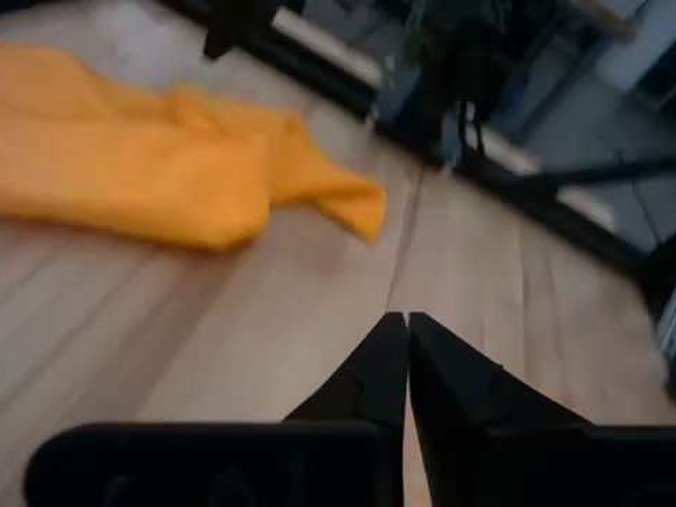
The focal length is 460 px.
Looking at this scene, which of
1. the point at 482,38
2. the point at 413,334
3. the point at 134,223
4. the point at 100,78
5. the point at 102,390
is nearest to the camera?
the point at 413,334

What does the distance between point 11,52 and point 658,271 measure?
27.53 inches

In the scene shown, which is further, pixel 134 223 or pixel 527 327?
pixel 527 327

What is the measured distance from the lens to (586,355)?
42.5 cm

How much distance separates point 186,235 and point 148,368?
88mm

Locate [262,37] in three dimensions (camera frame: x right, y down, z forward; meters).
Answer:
(-0.087, -0.251, 0.538)

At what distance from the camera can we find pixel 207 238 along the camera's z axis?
0.987 feet

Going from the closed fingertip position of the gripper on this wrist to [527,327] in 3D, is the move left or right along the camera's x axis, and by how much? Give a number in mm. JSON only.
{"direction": "right", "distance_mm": 159}

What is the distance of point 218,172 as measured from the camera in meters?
0.329

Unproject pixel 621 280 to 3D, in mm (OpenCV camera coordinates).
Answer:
(368, 36, 564)

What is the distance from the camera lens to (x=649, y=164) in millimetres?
480

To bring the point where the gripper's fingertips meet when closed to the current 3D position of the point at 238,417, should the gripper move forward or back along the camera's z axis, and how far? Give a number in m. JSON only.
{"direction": "forward", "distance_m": 0.140}

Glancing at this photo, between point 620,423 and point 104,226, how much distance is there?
1.417 feet

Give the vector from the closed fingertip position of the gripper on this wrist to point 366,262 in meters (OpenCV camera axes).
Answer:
(0.006, -0.013, 0.268)

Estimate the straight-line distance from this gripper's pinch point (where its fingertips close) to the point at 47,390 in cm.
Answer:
19.5

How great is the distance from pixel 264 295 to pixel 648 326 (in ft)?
1.548

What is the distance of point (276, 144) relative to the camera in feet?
1.246

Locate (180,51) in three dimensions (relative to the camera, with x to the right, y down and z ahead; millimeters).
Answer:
(-157, -203, 469)

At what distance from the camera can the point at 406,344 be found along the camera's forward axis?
8.4 centimetres

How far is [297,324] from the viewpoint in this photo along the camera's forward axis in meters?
0.306

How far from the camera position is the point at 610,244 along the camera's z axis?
574 mm

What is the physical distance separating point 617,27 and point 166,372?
6.990ft

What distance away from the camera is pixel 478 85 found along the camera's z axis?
0.483 m

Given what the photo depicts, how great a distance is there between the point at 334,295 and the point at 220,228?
94mm

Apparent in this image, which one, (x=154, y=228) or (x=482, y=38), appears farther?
(x=482, y=38)

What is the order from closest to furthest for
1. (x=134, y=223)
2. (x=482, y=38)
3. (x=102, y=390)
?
(x=102, y=390), (x=134, y=223), (x=482, y=38)

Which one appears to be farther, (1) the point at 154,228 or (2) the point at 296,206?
(2) the point at 296,206
